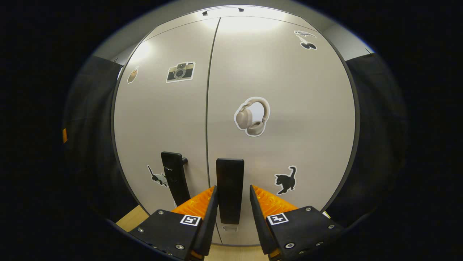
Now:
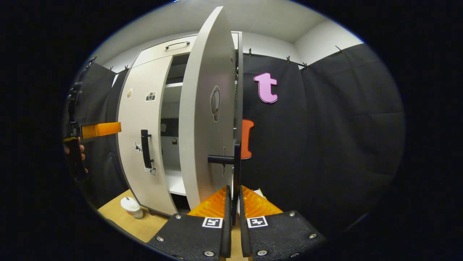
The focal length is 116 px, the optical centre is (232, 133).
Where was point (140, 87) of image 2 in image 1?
[156, 60]
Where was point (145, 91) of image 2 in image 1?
[166, 63]
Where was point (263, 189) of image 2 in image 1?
hidden
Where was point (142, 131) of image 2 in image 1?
[167, 156]
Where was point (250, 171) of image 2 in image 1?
hidden
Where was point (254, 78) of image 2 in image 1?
hidden
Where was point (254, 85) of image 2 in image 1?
hidden
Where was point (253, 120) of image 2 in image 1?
hidden
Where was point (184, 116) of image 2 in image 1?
moved
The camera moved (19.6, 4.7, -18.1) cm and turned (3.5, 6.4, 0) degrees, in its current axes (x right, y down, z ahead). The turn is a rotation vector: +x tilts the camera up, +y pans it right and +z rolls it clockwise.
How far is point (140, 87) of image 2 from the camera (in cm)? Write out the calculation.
Same point in image 1: (156, 60)
Lens distortion: too large to triangulate
Depth ≈ 32.3 cm
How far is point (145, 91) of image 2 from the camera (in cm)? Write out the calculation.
Same point in image 1: (166, 63)
Lens distortion: too large to triangulate
Depth ≈ 32.5 cm
